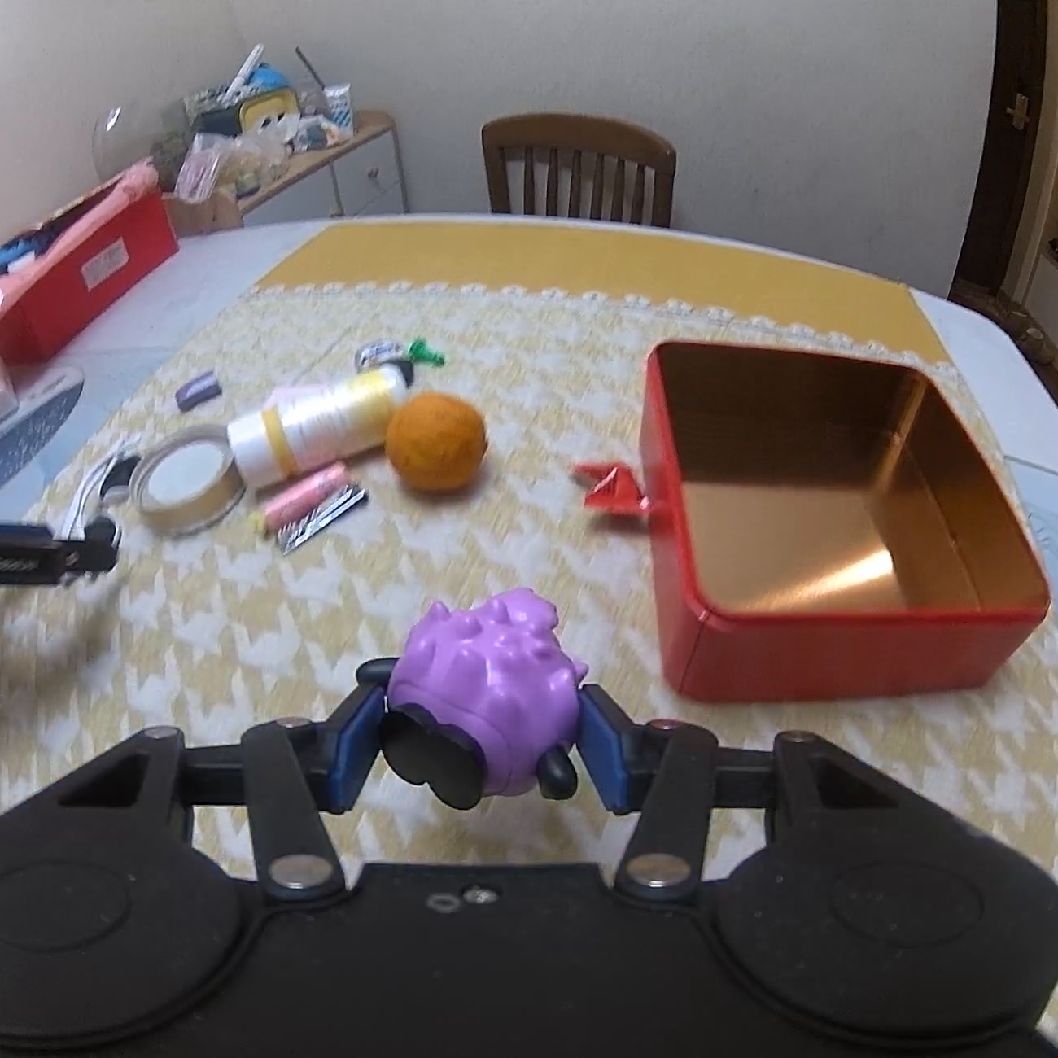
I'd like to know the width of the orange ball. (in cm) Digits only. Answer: 5.2
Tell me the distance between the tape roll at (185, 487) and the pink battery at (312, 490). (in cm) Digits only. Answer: 8.4
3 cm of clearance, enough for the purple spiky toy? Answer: no
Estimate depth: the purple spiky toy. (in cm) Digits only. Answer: 12.6
